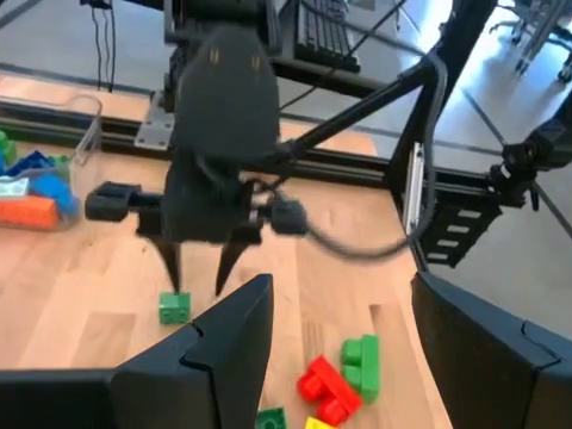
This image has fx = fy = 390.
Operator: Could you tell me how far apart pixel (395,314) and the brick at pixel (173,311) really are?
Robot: 277mm
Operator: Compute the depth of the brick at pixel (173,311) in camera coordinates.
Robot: 424mm
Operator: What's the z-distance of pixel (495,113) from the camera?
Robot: 3125mm
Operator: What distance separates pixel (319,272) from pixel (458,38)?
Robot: 369mm
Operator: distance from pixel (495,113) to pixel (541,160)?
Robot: 2890mm
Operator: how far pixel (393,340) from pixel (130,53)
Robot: 2773mm
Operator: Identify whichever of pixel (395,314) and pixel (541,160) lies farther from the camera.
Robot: pixel (541,160)
